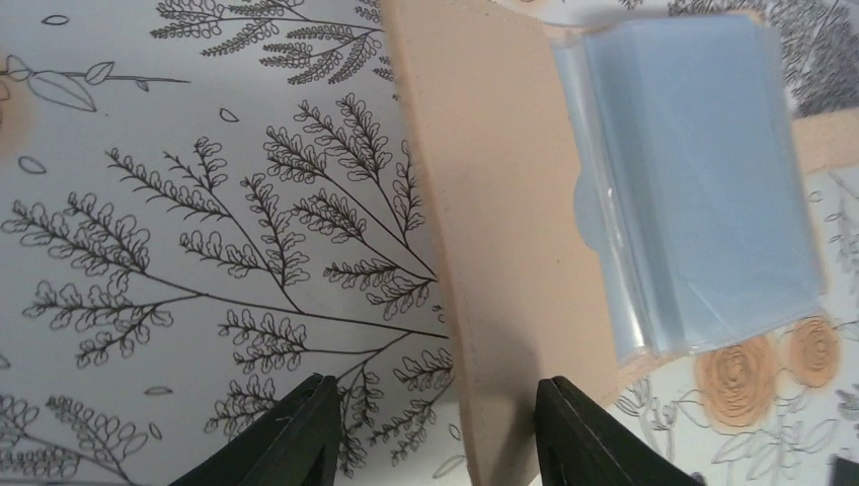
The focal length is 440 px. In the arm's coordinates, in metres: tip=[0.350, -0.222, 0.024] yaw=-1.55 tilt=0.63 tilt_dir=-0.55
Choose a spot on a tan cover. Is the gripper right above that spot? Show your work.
Tan cover: at (478, 85)
Going straight down, the gripper lands at: (418, 385)
Error right in the picture ~ 0.013 m
Error up in the picture ~ 0.075 m
Picture right, in the arm's axes = (cos(yaw), sin(yaw)) = (cos(-1.55), sin(-1.55)) = (0.021, -1.000)
Picture up, in the arm's axes = (-sin(yaw), cos(yaw)) = (1.000, 0.021)
Move = error right * picture right + error up * picture up = 0.013 * (0.021, -1.000) + 0.075 * (1.000, 0.021) = (0.075, -0.011) m
Goal = tip + move = (0.350, -0.222) + (0.075, -0.011) = (0.425, -0.233) m
Distance to move = sqrt(0.075**2 + (-0.011)**2) = 0.076 m
Lined up (within 0.02 m)? 0.076 >= 0.02, so no
